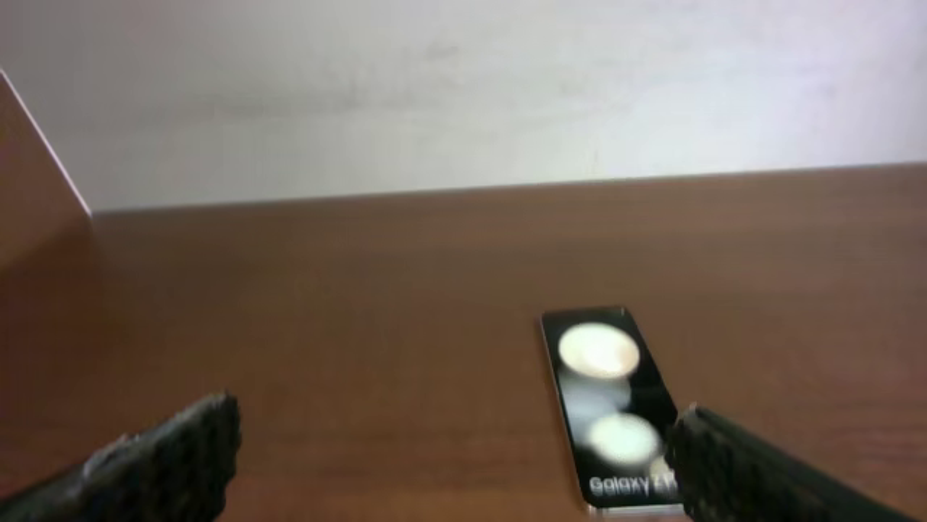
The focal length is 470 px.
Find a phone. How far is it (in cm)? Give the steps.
Pixel: (619, 411)
Opposite edges: (565, 423), (671, 398)
Apparent size = √((671 - 565)² + (423 - 398)²) = 109 px
Actual size ≈ 7.1 cm
Depth = focal length · actual size / apparent size = 470 · 7.1 / 109 = 30.6 cm
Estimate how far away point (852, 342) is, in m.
0.330
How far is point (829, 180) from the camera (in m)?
0.560
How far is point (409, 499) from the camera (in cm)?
25.6
